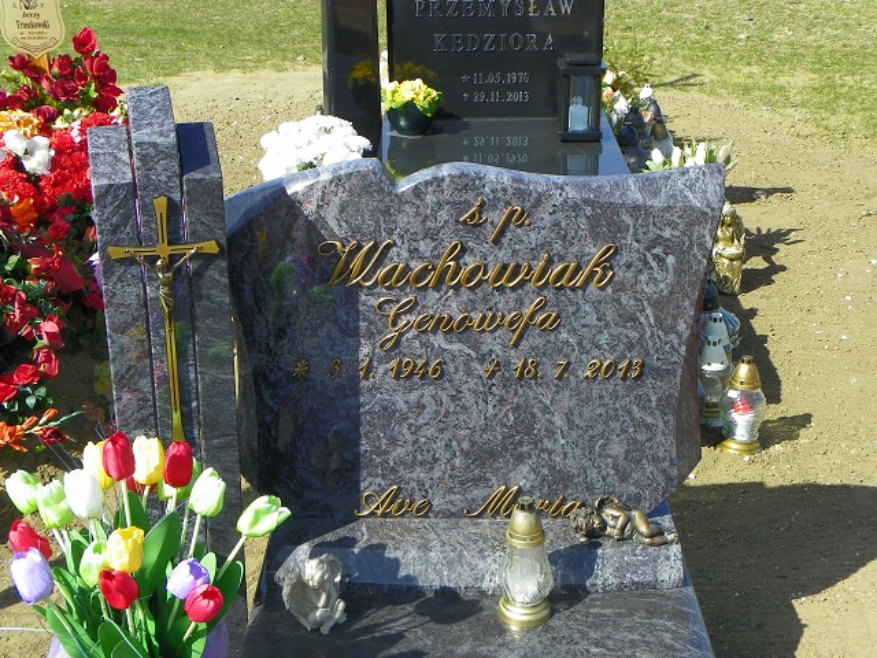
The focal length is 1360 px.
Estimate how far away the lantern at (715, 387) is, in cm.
333.3
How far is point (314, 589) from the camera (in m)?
2.06
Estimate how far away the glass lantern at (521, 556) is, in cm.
207.9
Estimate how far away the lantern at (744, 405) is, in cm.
322.3
